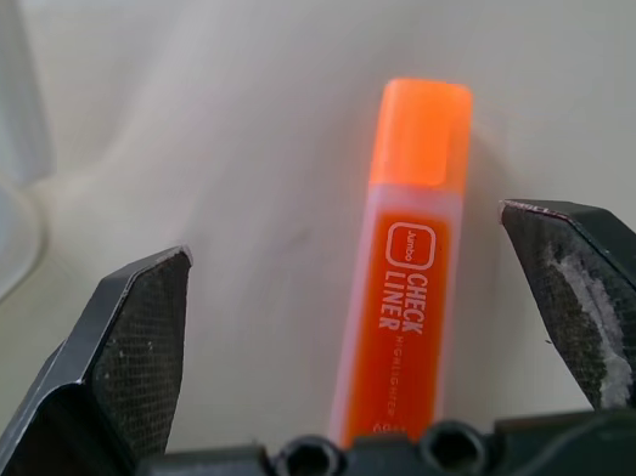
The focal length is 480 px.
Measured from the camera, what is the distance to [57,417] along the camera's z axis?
0.194 feet

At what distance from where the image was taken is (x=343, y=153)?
0.142 metres

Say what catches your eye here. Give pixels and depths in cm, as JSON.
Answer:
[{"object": "orange marker", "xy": [403, 268], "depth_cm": 11.3}]

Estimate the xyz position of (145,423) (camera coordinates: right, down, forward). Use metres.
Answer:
(-0.026, 0.028, 0.072)

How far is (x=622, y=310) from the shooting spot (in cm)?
6.9

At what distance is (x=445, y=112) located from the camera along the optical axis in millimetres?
126

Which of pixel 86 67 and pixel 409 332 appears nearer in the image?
pixel 409 332

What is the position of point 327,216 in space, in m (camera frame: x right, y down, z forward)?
(0.003, -0.006, 0.135)

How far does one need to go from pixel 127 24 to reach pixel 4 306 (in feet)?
0.320

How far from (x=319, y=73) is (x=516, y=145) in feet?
0.210

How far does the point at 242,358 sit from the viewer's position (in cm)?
11.9

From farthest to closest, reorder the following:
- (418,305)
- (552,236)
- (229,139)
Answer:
(229,139), (418,305), (552,236)

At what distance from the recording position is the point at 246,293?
12.6 centimetres

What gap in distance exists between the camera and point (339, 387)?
10.9cm

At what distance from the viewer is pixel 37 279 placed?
0.405 ft

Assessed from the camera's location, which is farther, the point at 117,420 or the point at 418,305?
the point at 418,305

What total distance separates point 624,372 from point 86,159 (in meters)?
0.135

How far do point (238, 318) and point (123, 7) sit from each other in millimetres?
114
